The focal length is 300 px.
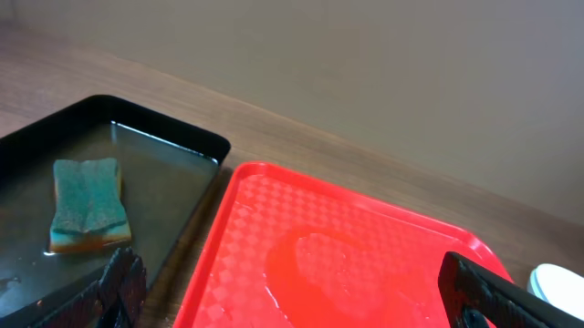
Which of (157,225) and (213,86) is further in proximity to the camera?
(213,86)

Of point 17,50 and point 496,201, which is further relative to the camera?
point 496,201

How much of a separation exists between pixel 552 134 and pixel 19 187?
838 millimetres

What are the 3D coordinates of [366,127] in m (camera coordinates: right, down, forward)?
(0.151, -0.078, 0.613)

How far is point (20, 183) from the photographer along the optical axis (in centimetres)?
27.1

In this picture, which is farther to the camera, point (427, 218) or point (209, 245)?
point (427, 218)

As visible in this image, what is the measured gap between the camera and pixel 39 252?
0.23 metres

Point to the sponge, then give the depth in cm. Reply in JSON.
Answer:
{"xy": [87, 202], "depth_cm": 25.7}

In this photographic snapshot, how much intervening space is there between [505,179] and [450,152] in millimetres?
151

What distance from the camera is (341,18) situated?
508mm

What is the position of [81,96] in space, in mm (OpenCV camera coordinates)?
(-312, -101, 432)

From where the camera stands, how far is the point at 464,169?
2.127ft

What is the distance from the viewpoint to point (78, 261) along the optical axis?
235 millimetres

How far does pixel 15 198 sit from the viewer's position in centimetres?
25.8

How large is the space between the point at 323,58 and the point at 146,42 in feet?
1.10

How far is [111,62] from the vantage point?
1.791 ft

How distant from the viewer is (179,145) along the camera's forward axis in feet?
1.31

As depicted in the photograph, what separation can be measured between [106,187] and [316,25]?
0.42m
